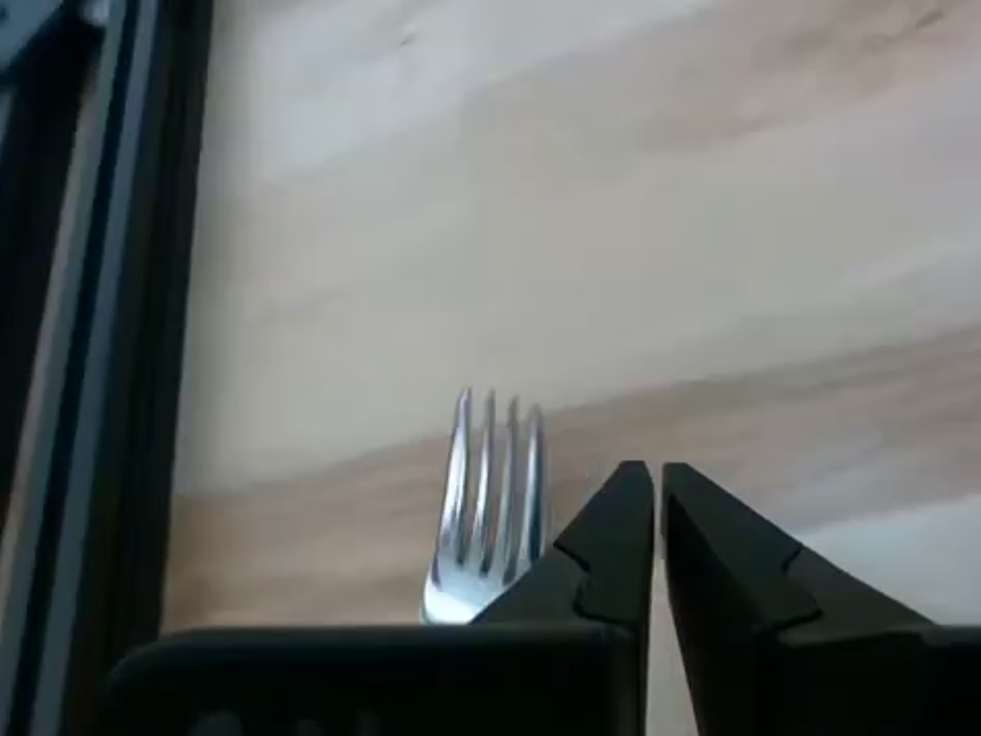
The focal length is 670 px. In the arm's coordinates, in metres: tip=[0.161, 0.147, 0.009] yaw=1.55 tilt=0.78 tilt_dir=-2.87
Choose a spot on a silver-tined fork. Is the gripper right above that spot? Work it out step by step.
Silver-tined fork: pixel (478, 512)
Going straight down, the gripper lands at: (677, 516)
Error right in the picture ≈ -0.040 m
Error up in the picture ≈ 0.001 m
Picture right, in the arm's axes = (cos(yaw), sin(yaw)) = (cos(1.55), sin(1.55)) = (0.021, 1.000)
Picture up, in the arm's axes = (-sin(yaw), cos(yaw)) = (-1.000, 0.021)
Move = error right · picture right + error up · picture up = -0.040 · (0.021, 1.000) + 0.001 · (-1.000, 0.021) = (-0.002, -0.040) m
Goal = tip + move = (0.161, 0.147) + (-0.002, -0.040) = (0.159, 0.107) m
Length of the move = √((-0.002)² + (-0.040)²) = 0.040 m
Lined up (within 0.02 m)? 0.040 ≥ 0.02, so no
